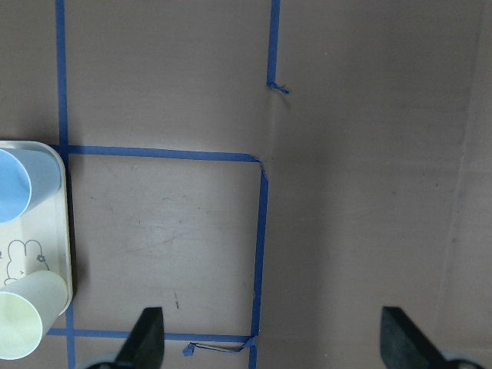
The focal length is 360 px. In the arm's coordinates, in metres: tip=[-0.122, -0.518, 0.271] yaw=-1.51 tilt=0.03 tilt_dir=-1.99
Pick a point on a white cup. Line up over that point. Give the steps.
White cup: pixel (28, 323)
Going straight down, the gripper lands at: (253, 203)
Error right in the picture ≈ -0.278 m
Error up in the picture ≈ -0.136 m
Picture right, in the arm's axes = (cos(yaw), sin(yaw)) = (cos(-1.51), sin(-1.51)) = (0.061, -0.998)
Picture up, in the arm's axes = (-sin(yaw), cos(yaw)) = (0.998, 0.061)
Move = error right × picture right + error up × picture up = -0.278 × (0.061, -0.998) + (-0.136) × (0.998, 0.061) = (-0.153, 0.269) m
New position = tip + move = (-0.122, -0.518) + (-0.153, 0.269) = (-0.275, -0.249) m
Distance to move = √((-0.153)² + 0.269²) = 0.309 m
Lined up before the move (within 0.02 m)? 0.309 ≥ 0.02, so no
